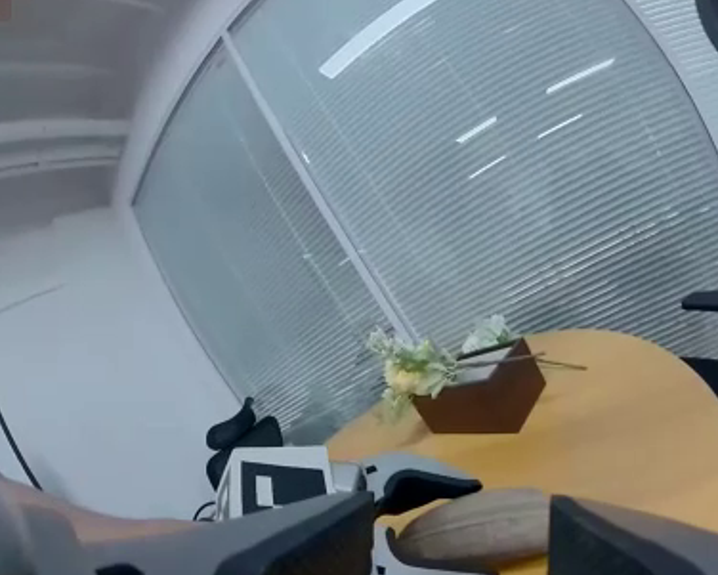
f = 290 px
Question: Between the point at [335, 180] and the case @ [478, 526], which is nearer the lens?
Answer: It's the case @ [478, 526].

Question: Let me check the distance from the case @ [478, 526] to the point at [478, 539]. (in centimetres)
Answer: My estimate is 1.0 cm.

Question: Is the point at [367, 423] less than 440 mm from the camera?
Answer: no

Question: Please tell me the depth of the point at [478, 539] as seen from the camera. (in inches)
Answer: It's about 5.4 in away.

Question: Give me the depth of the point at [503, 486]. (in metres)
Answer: The depth is 0.245 m.

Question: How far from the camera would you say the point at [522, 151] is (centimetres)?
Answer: 65.6 cm.

